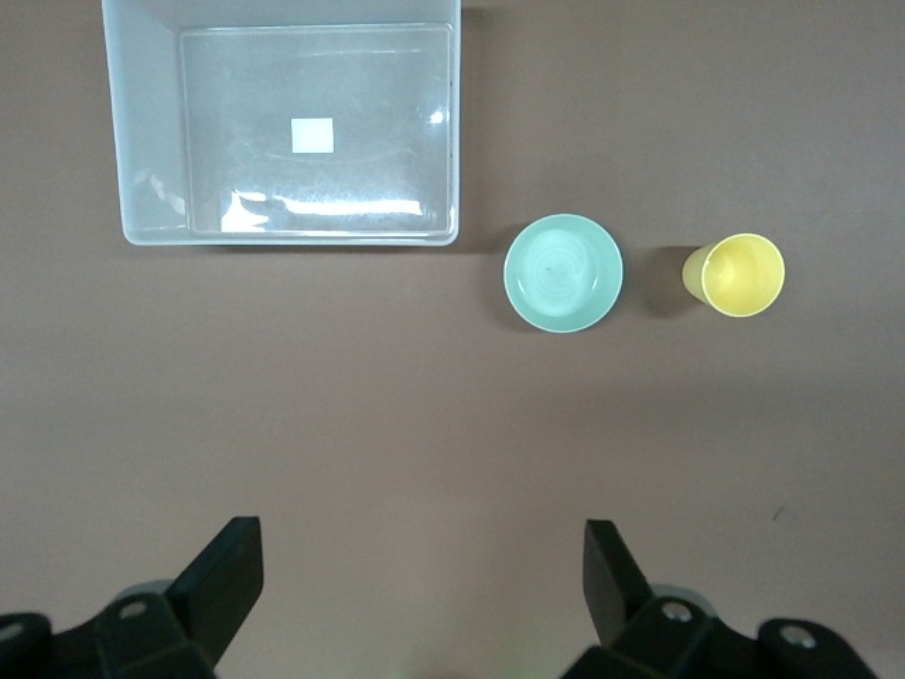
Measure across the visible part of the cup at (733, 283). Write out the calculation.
True size ~ 7.7 cm
Opposite edges: (733, 235), (733, 316)
Apparent size = 316 - 235 = 81 px
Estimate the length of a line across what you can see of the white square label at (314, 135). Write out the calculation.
True size ~ 4.5 cm
Opposite edges: (292, 135), (333, 135)
Apparent size = 333 - 292 = 41 px
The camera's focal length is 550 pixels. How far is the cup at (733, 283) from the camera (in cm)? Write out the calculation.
Distance = focal length * true size / apparent size = 550 * 7.7 / 81 = 52.3 cm
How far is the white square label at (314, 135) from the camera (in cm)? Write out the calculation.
Distance = focal length * true size / apparent size = 550 * 4.5 / 41 = 60.4 cm
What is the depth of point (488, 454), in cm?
63.6
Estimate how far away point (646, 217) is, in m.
0.584
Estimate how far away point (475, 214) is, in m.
0.593
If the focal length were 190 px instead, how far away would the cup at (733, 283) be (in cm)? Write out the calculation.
Distance = focal length * true size / apparent size = 190 * 7.7 / 81 = 18.1 cm
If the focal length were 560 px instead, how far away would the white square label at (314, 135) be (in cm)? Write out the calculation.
Distance = focal length * true size / apparent size = 560 * 4.5 / 41 = 61.5 cm
